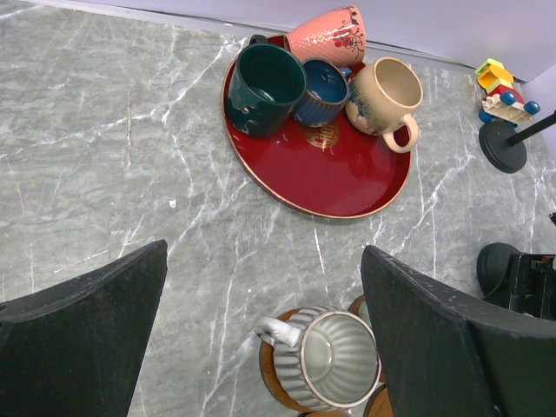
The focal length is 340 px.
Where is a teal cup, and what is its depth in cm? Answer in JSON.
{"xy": [269, 78], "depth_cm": 44.9}
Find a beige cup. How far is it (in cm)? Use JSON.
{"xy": [385, 78], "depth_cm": 50.1}
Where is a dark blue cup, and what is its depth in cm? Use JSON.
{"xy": [331, 90], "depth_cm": 48.9}
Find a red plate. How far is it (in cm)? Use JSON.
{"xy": [333, 171], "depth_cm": 48.9}
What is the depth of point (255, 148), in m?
0.457
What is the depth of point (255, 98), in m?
0.387
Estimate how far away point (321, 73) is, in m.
0.481
